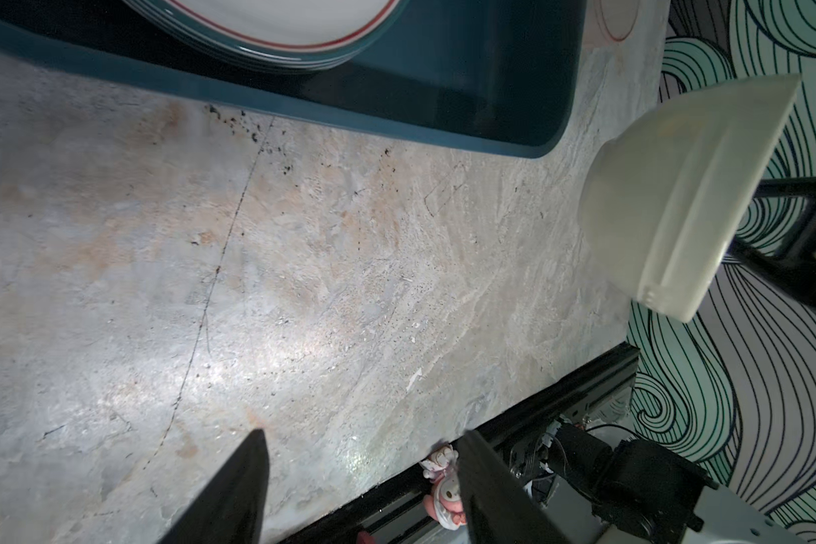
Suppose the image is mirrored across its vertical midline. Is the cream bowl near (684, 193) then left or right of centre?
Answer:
left
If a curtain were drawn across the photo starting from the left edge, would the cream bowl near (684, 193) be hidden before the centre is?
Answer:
no
